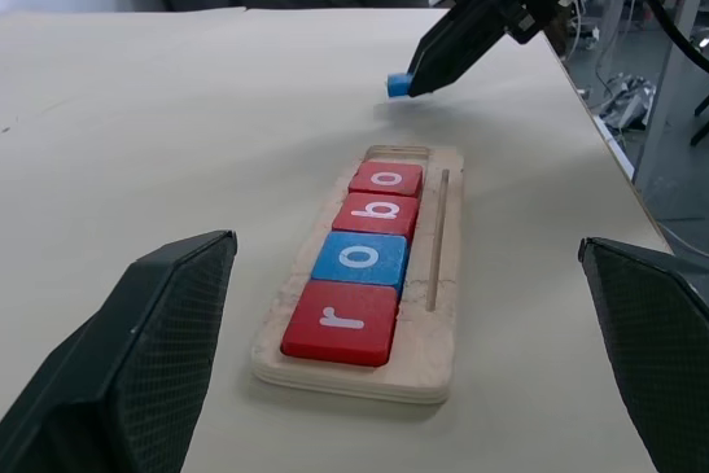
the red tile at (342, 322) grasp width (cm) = 2.9
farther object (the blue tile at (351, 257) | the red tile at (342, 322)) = blue tile
